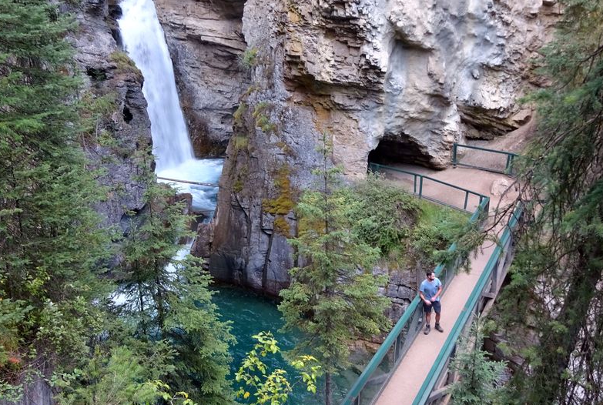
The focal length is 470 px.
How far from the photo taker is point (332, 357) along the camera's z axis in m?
10.7

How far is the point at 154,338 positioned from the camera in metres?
10.8

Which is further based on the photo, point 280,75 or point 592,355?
point 280,75

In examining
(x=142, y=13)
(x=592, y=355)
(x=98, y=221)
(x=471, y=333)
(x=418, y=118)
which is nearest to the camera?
(x=592, y=355)

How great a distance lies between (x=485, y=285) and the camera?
1183cm

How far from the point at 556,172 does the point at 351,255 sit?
645 cm

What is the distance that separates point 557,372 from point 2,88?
9087 millimetres

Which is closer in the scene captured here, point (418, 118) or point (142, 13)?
point (418, 118)

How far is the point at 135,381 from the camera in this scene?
7749 millimetres

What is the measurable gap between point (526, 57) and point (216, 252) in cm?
1408

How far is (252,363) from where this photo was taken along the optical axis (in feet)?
18.6

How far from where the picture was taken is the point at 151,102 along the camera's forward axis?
944 inches

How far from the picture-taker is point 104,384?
6.11 m

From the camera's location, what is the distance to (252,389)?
1425 centimetres

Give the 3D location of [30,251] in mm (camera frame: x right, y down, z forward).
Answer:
(-5107, 920, 8777)

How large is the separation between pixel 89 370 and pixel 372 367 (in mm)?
4944

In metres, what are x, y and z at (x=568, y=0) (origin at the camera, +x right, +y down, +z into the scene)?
(6.95, -5.27, 12.54)

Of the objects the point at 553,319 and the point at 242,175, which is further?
the point at 242,175

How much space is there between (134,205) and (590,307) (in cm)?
1772

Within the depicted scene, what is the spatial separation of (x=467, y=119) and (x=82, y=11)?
16833 mm

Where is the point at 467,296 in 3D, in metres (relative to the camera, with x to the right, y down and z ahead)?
(4.13, 2.32, 11.96)

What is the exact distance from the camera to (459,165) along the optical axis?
62.9ft

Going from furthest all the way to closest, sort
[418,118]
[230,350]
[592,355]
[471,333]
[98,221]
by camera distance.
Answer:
[418,118]
[230,350]
[98,221]
[471,333]
[592,355]
